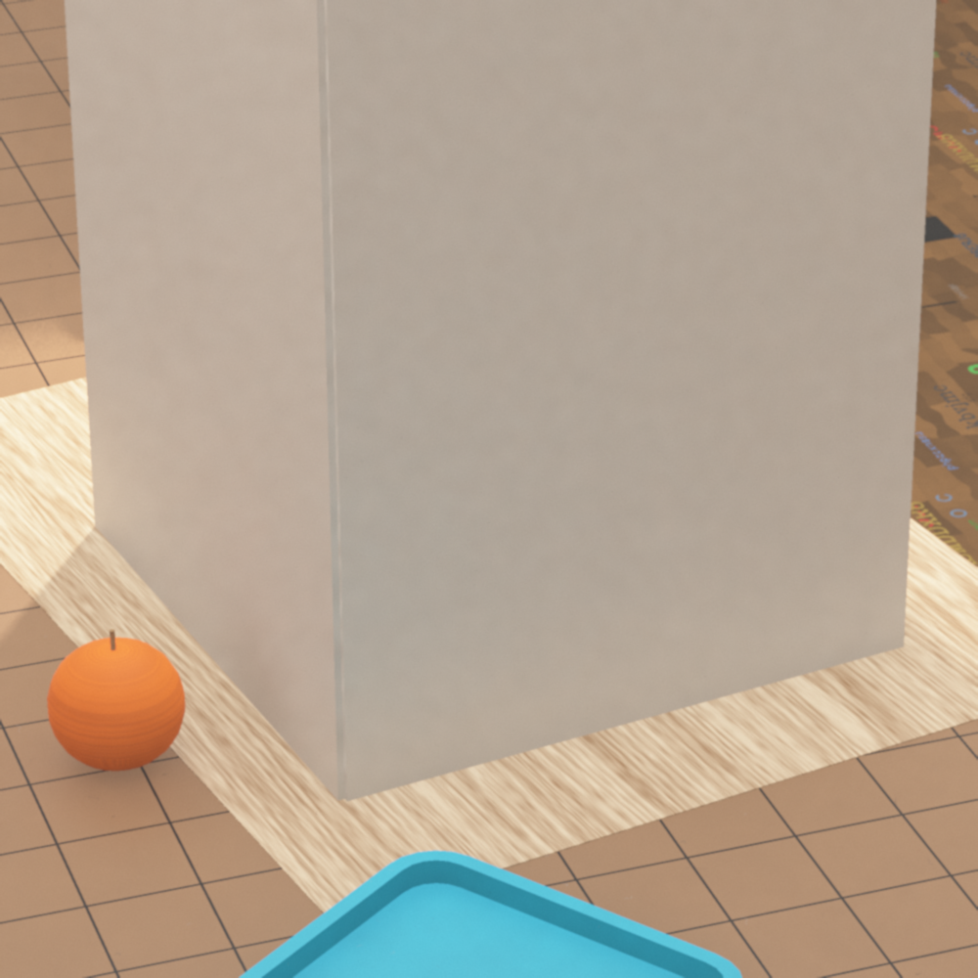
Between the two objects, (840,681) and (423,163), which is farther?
(840,681)

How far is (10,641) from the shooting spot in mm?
2033

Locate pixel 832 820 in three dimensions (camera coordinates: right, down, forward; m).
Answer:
(0.157, 0.151, 1.888)

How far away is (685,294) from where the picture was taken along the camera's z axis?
6.125 feet

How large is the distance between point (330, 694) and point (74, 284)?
574 millimetres

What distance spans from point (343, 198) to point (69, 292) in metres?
0.643

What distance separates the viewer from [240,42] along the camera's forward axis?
180.2cm

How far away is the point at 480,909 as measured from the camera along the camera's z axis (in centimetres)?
182.0

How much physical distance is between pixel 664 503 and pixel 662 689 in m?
0.101

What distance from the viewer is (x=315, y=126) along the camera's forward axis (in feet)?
5.731

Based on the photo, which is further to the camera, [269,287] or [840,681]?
[840,681]

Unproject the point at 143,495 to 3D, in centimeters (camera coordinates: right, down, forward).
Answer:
(-17.2, 0.3, 205.4)

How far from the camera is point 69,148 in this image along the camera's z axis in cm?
255.9

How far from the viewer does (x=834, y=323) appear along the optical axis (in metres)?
1.914

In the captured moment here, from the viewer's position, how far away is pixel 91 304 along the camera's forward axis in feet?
6.758

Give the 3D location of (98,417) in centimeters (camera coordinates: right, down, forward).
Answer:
(-19.7, -3.6, 208.9)

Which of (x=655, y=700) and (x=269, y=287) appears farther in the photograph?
(x=655, y=700)

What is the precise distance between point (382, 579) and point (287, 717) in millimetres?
116

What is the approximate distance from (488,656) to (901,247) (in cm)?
26.9

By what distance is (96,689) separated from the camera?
1.893 m

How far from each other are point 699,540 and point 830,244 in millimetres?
153
